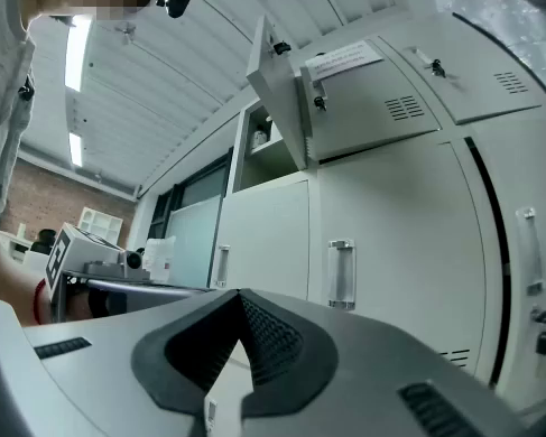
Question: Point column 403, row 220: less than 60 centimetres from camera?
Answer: yep

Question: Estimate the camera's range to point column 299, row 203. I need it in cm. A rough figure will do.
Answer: 37 centimetres

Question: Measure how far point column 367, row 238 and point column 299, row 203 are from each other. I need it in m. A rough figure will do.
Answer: 0.16 metres

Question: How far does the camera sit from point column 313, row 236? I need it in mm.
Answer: 334 millimetres

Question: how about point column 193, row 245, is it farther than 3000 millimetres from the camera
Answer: nope

